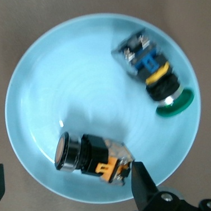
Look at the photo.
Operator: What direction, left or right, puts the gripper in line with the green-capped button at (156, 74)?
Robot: Right
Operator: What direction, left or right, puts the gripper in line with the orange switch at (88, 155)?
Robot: Right
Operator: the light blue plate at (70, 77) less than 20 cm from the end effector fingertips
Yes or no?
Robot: Yes
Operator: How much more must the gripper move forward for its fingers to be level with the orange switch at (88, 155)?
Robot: 1.2 in
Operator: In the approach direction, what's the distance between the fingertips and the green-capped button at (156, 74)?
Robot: 0.9 in
